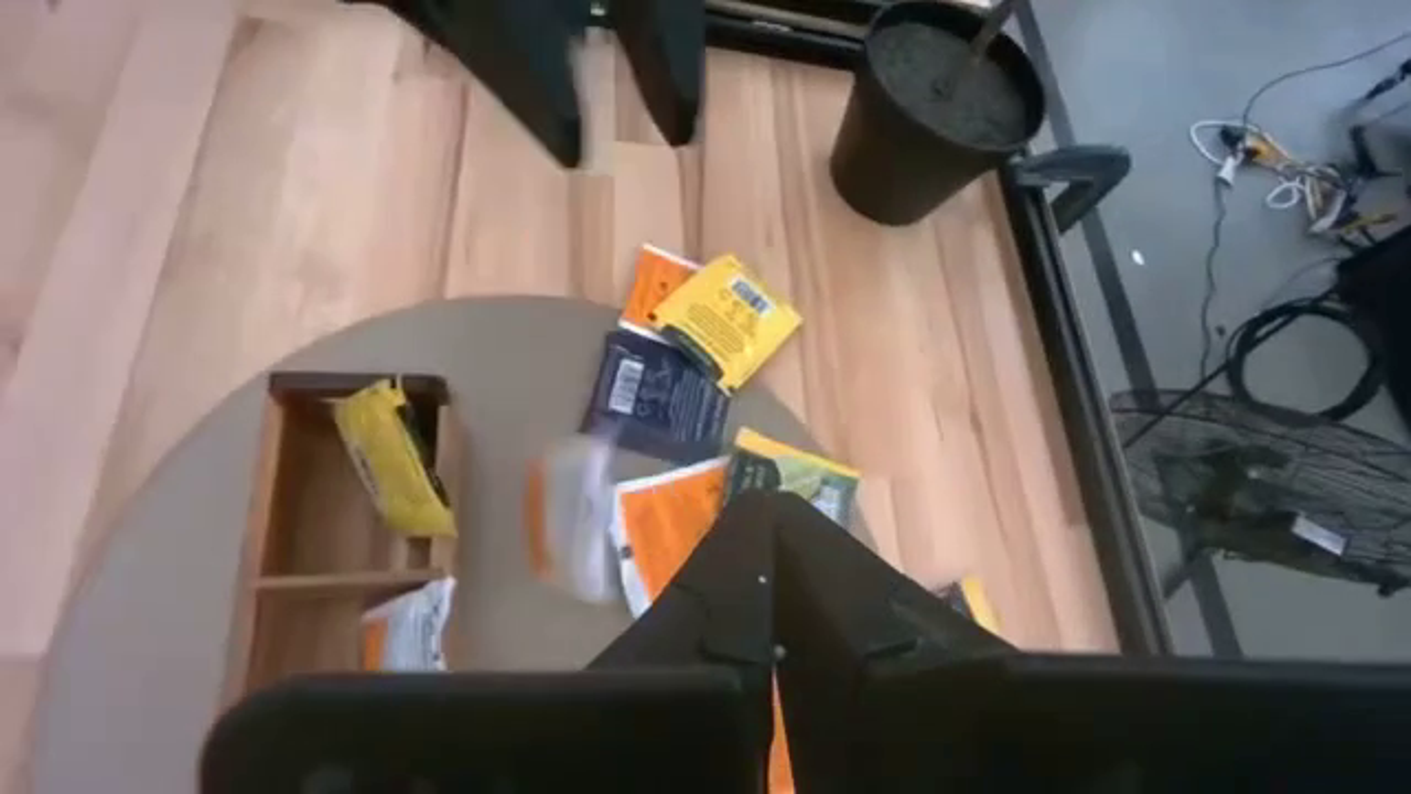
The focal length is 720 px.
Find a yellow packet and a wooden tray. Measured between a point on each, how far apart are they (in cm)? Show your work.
Yellow packet: at (717, 318), depth: about 41.5 cm
Wooden tray: at (336, 583), depth: about 27.7 cm
Offset in the image plane: about 19.4 cm
Depth offset = 41.5 - 27.7 = 13.8 cm
Distance = sqrt(offset in the image plane^2 + depth offset^2) = sqrt(19.4^2 + 13.8^2) = 23.8 cm
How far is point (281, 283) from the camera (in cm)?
37.2
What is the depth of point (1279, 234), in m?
1.993
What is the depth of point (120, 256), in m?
0.356
